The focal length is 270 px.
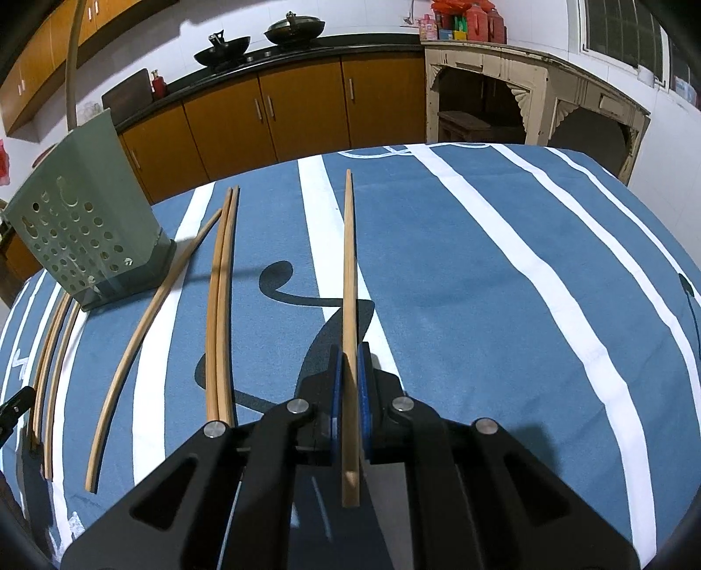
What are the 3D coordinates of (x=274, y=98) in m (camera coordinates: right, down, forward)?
(-0.351, -0.858, 1.000)

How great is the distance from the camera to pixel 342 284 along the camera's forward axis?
0.546 feet

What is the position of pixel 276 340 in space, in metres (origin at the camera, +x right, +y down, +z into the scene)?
(-0.041, 0.031, 0.144)

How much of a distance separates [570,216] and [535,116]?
56.7 cm

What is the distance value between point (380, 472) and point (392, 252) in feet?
0.441

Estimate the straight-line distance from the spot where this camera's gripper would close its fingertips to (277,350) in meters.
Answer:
0.042

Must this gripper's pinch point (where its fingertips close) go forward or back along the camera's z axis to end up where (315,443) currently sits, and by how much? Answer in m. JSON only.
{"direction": "back", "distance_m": 0.064}

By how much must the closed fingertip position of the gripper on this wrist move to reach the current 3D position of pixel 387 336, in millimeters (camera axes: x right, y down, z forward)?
(19, -9, 11)

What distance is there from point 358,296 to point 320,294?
0.023m

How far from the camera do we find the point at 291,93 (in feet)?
3.284

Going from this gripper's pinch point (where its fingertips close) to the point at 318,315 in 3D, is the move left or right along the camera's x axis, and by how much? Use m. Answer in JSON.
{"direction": "left", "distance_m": 0.019}

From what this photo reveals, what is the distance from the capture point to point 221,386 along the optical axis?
12.1 centimetres

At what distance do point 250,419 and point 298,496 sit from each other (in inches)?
1.76

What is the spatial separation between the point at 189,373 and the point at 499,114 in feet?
5.084

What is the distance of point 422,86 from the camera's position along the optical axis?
1.058m

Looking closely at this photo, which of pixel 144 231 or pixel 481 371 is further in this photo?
pixel 144 231

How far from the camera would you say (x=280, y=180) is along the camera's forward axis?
0.267 meters

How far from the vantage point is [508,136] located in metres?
0.878

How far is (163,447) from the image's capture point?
0.102 metres

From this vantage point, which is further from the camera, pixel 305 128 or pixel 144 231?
pixel 305 128

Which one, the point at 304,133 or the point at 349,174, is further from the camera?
the point at 304,133

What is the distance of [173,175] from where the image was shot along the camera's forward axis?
112.8 cm

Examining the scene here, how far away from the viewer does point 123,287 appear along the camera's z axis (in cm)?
17.4

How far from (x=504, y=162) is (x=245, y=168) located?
50.91 inches

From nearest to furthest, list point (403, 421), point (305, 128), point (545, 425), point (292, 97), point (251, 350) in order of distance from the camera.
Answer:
point (403, 421) → point (545, 425) → point (251, 350) → point (292, 97) → point (305, 128)

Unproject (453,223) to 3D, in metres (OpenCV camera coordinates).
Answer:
(0.081, -0.047, 0.197)

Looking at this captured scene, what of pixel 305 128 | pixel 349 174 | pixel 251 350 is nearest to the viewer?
pixel 251 350
